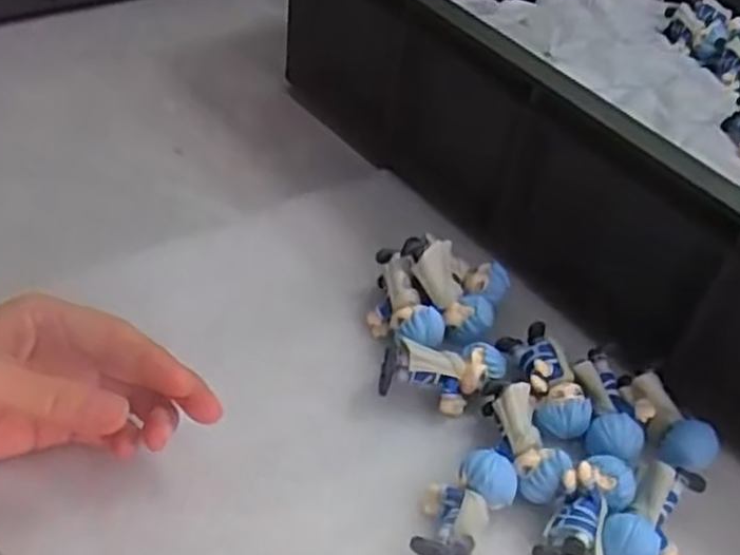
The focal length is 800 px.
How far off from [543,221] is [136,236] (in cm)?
23.1

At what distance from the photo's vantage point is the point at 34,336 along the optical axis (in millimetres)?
337

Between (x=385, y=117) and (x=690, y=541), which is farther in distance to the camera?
(x=385, y=117)

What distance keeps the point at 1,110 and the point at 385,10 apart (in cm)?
25.9

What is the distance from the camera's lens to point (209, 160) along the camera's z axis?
21.15 inches

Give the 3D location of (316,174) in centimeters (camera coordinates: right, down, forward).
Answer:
(-3.3, -6.5, 52.8)

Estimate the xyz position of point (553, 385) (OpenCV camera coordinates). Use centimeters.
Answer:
(9.0, 5.3, 38.0)

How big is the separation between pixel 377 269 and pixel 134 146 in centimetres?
19.7

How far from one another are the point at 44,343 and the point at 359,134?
274 millimetres

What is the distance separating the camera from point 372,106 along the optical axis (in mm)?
523

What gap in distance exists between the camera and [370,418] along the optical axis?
390mm

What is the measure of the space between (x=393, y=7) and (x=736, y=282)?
0.771 feet

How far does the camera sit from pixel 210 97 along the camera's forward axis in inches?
23.56

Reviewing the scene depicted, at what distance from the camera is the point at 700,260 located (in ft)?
1.239

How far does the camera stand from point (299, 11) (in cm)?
54.9

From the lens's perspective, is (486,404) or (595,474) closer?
(595,474)

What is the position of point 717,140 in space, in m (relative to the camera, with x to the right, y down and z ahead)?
(0.252, -0.099, 0.572)

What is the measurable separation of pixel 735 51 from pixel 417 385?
45.1 cm

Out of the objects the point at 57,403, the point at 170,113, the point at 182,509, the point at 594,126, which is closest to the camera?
the point at 57,403

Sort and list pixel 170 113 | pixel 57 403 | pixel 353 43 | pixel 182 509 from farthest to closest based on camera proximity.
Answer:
1. pixel 170 113
2. pixel 353 43
3. pixel 182 509
4. pixel 57 403

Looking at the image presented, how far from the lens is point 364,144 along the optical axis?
0.550 metres

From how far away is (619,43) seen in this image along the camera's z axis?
685 millimetres
